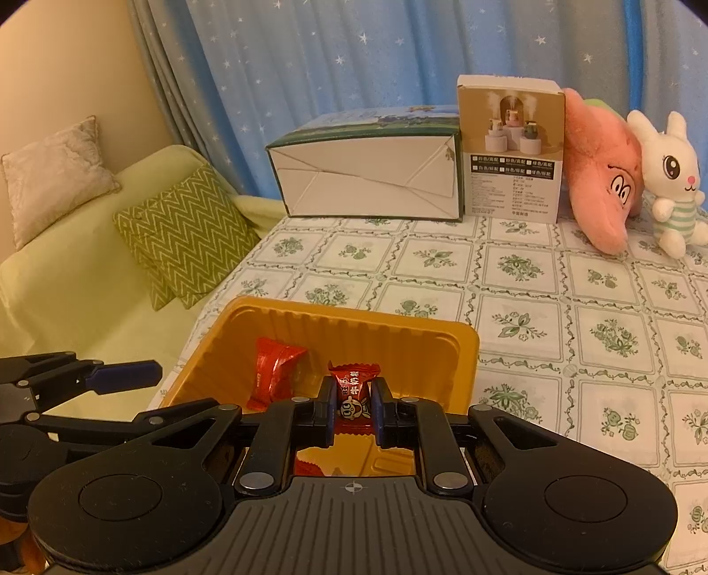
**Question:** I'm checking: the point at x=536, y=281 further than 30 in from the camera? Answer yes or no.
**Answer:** No.

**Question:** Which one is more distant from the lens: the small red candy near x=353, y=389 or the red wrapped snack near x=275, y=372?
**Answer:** the red wrapped snack

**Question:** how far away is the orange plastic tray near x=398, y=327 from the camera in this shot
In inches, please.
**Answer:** Roughly 9.1 in from the viewpoint.

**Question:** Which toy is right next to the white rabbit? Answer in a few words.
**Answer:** a pink plush toy

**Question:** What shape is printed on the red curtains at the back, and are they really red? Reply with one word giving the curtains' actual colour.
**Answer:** Blue

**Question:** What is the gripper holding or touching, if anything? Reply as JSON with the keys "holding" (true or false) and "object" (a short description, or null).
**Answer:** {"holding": true, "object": "small red wrapped snack"}

